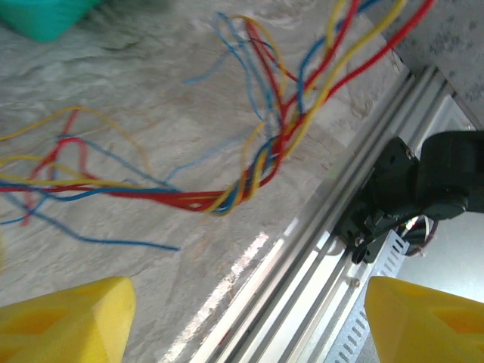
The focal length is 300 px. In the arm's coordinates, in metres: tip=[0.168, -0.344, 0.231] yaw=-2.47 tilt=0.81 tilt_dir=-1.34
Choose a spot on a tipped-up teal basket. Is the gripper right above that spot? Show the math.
Tipped-up teal basket: pixel (41, 19)
Spot straight below the gripper: (157, 273)
Error right in the picture ≈ -0.116 m
Error up in the picture ≈ 0.201 m
Picture right, in the arm's axes = (cos(yaw), sin(yaw)) = (cos(-2.47), sin(-2.47)) = (-0.783, -0.622)
Picture up, in the arm's axes = (-sin(yaw), cos(yaw)) = (0.622, -0.783)
Move = error right × picture right + error up × picture up = -0.116 × (-0.783, -0.622) + 0.201 × (0.622, -0.783) = (0.216, -0.085) m
Target = tip + move = (0.168, -0.344) + (0.216, -0.085) = (0.384, -0.429) m
Length of the move = √(0.216² + (-0.085)²) = 0.232 m
Lined up (within 0.02 m)? 0.232 ≥ 0.02, so no
